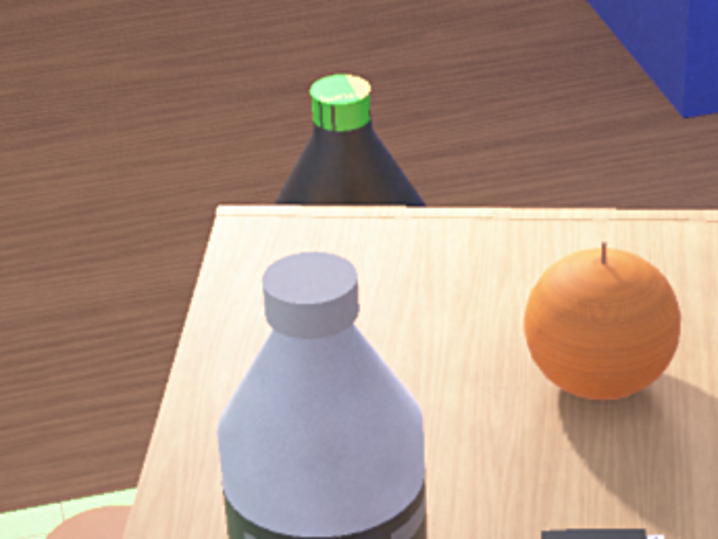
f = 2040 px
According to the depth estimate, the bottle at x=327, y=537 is 65 centimetres from the camera.
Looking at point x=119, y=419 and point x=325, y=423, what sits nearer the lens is point x=325, y=423.
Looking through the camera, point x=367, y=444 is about 64 centimetres away.
